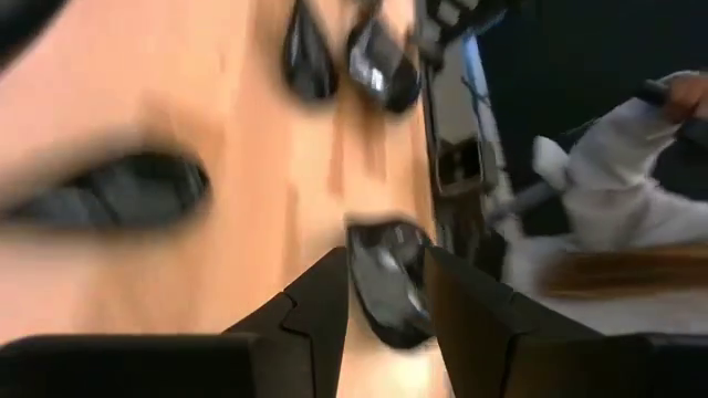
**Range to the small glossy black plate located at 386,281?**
Around 22.5 centimetres.

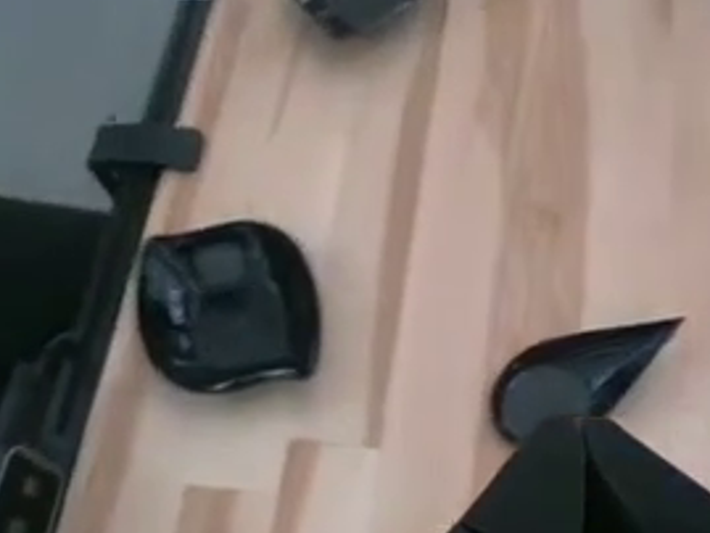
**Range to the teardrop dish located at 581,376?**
Around 38.7 centimetres.

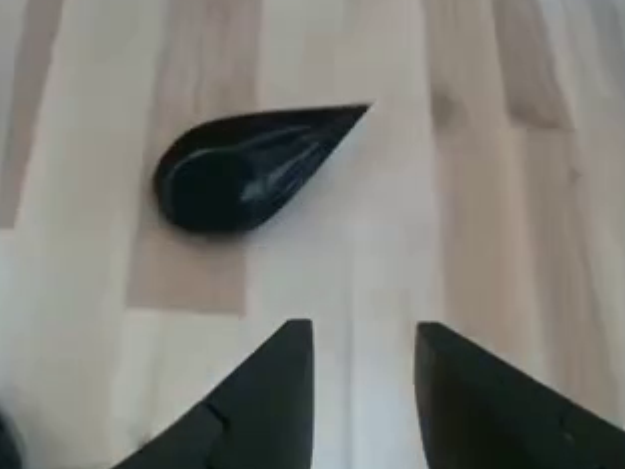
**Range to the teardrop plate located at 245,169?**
Around 26.9 centimetres.

